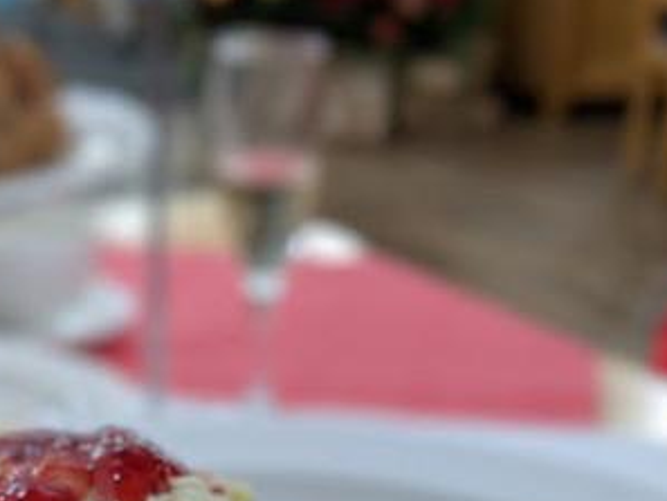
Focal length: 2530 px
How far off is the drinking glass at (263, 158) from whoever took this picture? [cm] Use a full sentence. The distance between the lens and the drinking glass at (263, 158) is 124.3 cm.
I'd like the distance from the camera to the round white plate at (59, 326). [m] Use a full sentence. From the lens, the round white plate at (59, 326) is about 1.372 m away.
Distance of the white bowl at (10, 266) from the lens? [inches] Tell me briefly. The depth of the white bowl at (10, 266) is 53.7 in.
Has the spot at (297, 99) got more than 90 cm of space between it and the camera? yes
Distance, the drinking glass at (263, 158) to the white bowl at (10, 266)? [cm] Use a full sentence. The Euclidean distance from the drinking glass at (263, 158) to the white bowl at (10, 266) measures 18.5 cm.
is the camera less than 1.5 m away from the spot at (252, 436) yes
